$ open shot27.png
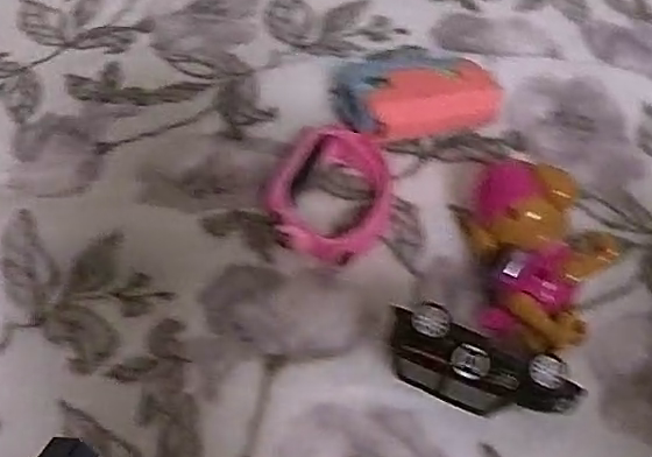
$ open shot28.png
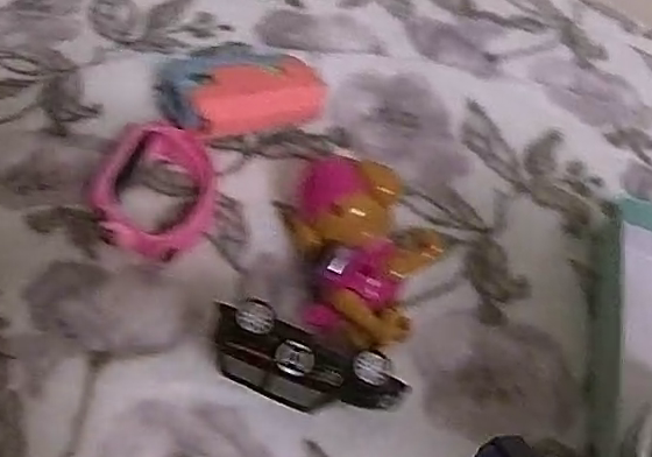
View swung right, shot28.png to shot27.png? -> No
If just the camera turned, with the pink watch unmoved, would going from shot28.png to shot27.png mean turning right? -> No
